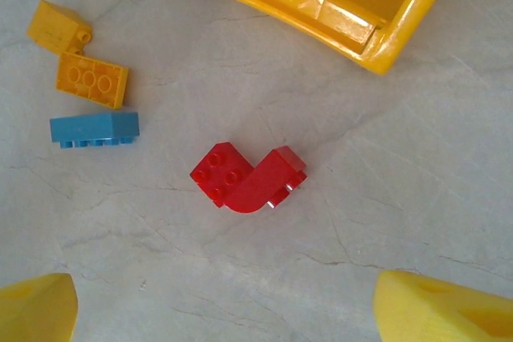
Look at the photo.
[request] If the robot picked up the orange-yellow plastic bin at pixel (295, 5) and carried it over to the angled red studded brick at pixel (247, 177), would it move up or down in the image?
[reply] down
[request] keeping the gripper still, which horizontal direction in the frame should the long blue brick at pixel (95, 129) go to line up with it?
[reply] right
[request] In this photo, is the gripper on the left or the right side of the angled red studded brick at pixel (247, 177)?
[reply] left
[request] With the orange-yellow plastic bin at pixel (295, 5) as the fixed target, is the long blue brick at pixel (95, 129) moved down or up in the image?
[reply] up
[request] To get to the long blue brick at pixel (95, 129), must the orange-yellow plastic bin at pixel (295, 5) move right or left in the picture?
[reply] left
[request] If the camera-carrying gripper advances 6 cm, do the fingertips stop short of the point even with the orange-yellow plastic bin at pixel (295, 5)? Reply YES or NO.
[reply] YES
